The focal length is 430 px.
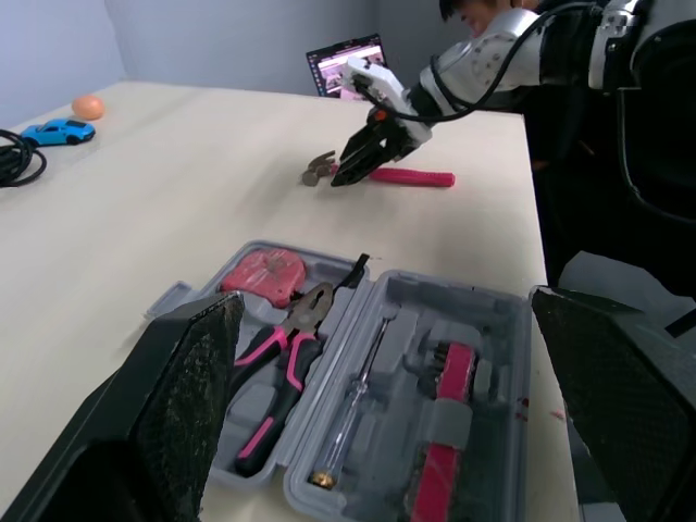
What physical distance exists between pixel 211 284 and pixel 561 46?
1.094 feet

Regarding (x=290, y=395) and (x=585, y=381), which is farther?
(x=290, y=395)

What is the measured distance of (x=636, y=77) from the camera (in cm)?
30.8

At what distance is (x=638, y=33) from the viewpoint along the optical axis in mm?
299

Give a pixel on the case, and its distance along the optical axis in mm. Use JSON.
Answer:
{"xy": [381, 370], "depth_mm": 270}

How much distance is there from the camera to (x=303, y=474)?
8.42 inches

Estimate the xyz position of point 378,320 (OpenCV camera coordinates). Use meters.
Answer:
(0.021, 0.042, 0.306)

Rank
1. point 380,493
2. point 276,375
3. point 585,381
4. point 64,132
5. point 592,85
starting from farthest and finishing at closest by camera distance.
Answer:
point 64,132, point 592,85, point 276,375, point 380,493, point 585,381

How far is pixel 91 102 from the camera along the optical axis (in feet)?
2.216

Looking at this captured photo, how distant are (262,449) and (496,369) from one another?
0.501 feet

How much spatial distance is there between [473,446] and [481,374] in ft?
0.154

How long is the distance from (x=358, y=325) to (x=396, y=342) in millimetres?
29

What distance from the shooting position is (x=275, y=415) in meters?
0.241

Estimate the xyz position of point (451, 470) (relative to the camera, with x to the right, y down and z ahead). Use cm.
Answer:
(5.2, 10.7, 21.6)

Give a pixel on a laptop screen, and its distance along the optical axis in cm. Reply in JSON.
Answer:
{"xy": [330, 70], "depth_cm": 91.9}

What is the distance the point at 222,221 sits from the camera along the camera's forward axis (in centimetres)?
43.4

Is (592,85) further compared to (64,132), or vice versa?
(64,132)

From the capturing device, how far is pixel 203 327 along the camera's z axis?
0.253 feet

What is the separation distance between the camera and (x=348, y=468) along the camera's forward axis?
22.6cm
